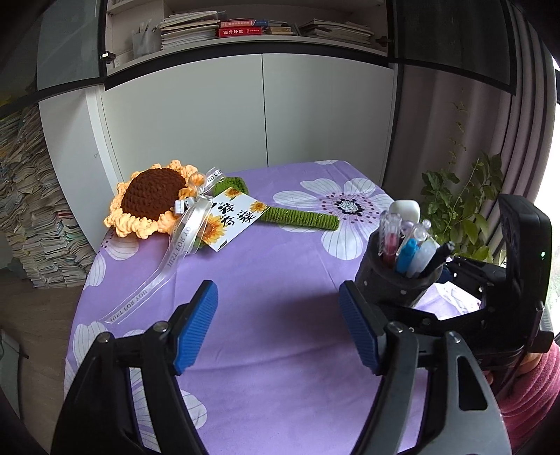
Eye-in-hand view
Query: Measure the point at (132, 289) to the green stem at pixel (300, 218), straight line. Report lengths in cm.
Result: 26.8 centimeters.
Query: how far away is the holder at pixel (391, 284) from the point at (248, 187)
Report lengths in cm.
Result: 35.7 centimeters.
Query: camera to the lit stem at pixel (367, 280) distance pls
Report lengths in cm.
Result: Not in frame.
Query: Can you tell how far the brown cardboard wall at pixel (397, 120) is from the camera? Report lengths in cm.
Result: No brown cardboard wall visible.
